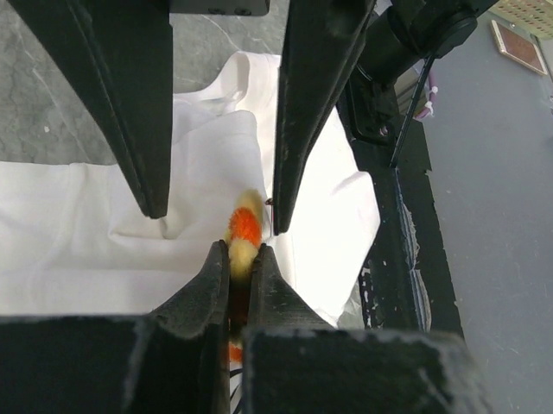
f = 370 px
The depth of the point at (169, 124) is fourteen centimetres.
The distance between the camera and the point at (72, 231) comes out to twenty-two centimetres.
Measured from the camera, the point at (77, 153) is twenty-four centimetres away.
